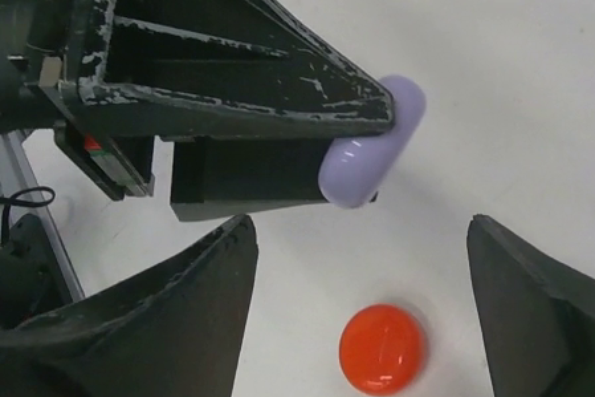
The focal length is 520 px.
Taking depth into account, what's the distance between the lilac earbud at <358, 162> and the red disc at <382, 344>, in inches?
6.2
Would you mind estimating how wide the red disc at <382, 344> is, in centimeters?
4.8
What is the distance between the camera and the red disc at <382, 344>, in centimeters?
27.9
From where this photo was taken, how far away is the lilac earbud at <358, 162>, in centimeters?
15.6
